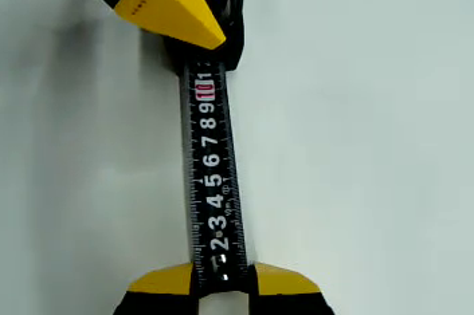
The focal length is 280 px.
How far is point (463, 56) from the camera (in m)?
0.180
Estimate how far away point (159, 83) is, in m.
0.164
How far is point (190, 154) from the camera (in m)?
0.130
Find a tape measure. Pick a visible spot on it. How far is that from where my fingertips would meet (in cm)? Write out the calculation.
Where the fingertips would meet: pixel (234, 260), depth ≈ 12.5 cm
Tape measure: pixel (218, 245), depth ≈ 11.3 cm
Ahead = object depth - fingertip depth = 11.3 - 12.5 = -1.2 cm
Right of the fingertips ≈ -0.8 cm
Down from the fingertips ≈ -1.3 cm
Straight-line distance = √(ahead² + right² + down²) = √((-1.2)² + (-0.8)² + (-1.3)²) = 1.9 cm
